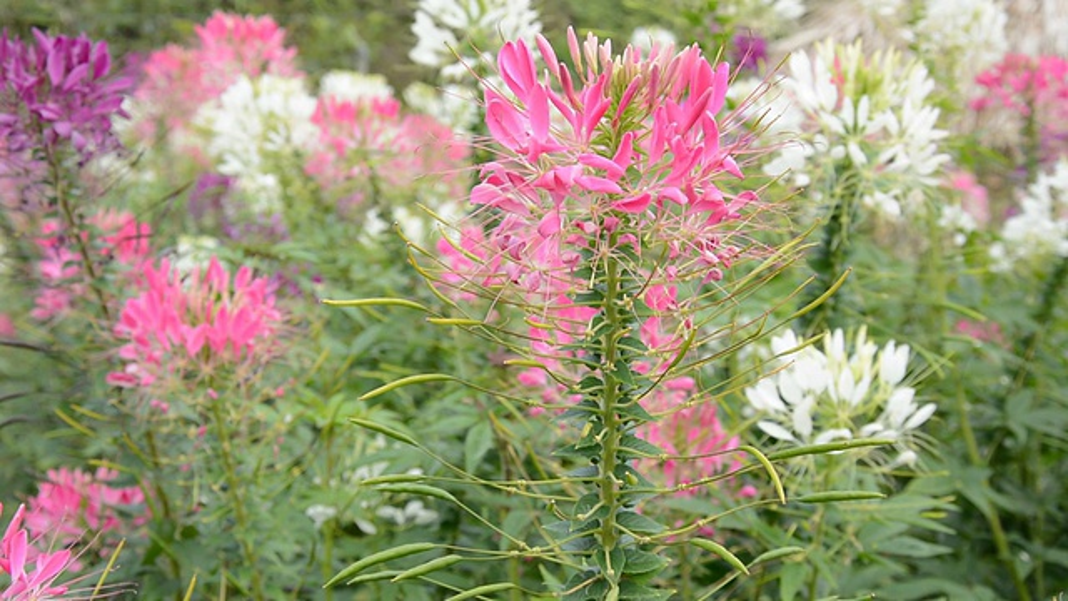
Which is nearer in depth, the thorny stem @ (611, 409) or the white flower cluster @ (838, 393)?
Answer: the thorny stem
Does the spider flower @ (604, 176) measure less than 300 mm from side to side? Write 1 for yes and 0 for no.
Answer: 1
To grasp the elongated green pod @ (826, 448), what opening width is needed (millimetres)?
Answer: ~4 mm
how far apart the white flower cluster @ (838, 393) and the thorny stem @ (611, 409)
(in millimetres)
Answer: ~278 mm
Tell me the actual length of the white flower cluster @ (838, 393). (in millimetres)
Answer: ~115 mm
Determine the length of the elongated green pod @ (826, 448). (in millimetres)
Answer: ~54 mm
